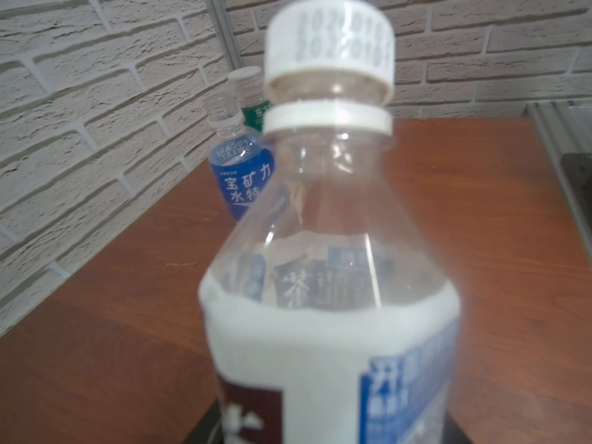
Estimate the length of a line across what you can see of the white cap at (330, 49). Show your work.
True size ≈ 3.1 cm
Endpoints: (265, 45), (394, 53)
Size in pixels = √((394 - 265)² + (53 - 45)²) = 129 px
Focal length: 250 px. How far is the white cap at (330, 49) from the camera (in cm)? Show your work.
Distance = focal length · true size / size in pixels = 250 · 3.1 / 129 = 6.0 cm
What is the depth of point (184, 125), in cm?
60.4
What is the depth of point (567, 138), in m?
0.441
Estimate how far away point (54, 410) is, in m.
0.270
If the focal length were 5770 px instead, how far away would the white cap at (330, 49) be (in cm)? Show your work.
Distance = focal length · true size / size in pixels = 5770 · 3.1 / 129 = 138.7 cm
